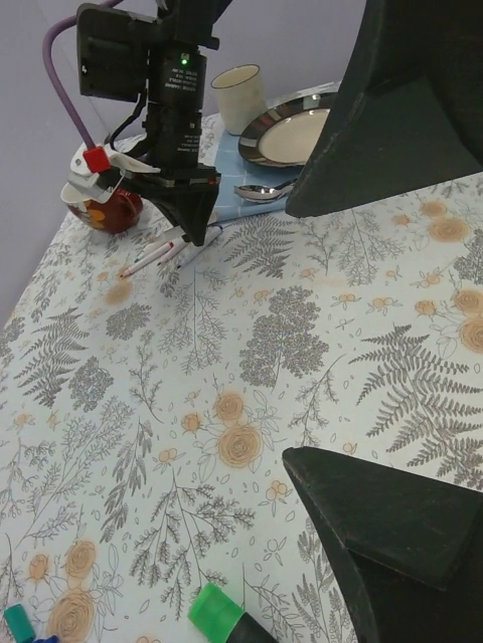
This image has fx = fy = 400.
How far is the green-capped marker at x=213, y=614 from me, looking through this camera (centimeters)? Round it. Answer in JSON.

{"answer_cm": 26}

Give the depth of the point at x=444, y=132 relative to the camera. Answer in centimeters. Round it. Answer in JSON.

{"answer_cm": 9}

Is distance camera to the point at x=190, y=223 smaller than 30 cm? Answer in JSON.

{"answer": false}

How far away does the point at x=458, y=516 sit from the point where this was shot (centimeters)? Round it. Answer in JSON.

{"answer_cm": 10}

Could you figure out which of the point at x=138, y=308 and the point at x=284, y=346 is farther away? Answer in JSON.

{"answer": "point at x=138, y=308"}

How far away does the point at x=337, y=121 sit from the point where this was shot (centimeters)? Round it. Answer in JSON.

{"answer_cm": 9}

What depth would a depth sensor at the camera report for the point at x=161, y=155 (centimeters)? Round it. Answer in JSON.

{"answer_cm": 41}

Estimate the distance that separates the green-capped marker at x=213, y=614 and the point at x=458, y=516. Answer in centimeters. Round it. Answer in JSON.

{"answer_cm": 23}

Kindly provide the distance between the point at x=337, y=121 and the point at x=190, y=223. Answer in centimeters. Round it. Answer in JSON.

{"answer_cm": 40}

